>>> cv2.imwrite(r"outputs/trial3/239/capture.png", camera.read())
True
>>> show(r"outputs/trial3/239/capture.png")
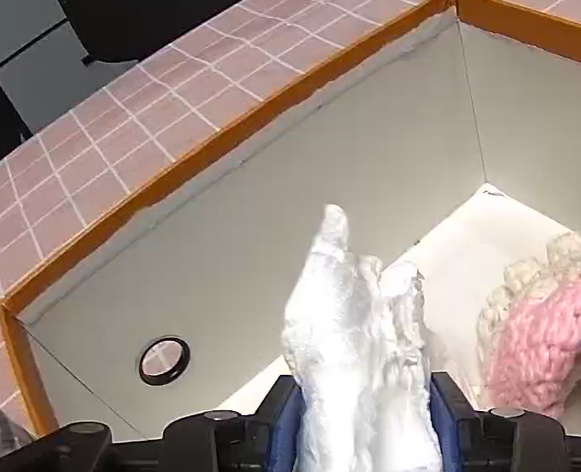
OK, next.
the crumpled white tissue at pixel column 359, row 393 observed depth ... 12.6 cm
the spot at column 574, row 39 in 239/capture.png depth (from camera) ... 20.1 cm
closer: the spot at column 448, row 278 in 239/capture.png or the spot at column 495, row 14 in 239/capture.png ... The spot at column 495, row 14 in 239/capture.png
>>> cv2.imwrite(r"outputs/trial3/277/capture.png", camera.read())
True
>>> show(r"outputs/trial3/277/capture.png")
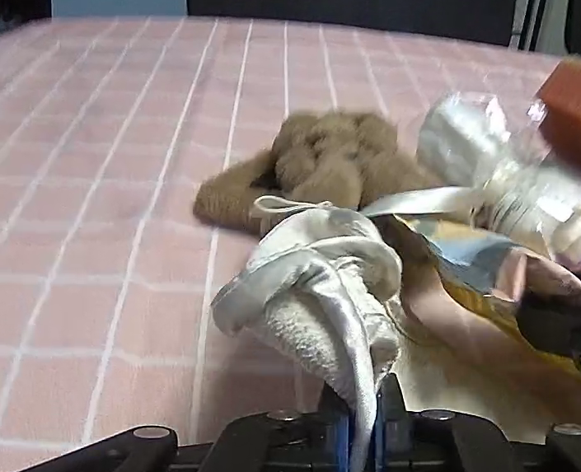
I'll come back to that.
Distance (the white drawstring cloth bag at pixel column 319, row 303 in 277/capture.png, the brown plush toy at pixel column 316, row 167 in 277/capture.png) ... 16.3 cm
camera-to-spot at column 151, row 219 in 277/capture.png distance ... 32.1 cm
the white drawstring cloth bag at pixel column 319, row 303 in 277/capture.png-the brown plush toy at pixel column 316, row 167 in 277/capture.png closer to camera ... The white drawstring cloth bag
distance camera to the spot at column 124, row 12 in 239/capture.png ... 61.3 cm
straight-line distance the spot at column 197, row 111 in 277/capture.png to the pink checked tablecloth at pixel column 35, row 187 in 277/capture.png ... 14.4 cm
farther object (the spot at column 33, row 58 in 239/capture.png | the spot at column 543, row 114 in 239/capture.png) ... The spot at column 33, row 58 in 239/capture.png
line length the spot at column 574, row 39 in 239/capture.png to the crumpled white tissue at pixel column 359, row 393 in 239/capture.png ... 15.7 cm
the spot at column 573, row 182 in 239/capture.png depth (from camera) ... 24.3 cm
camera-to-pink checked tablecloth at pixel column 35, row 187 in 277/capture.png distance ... 34.5 cm
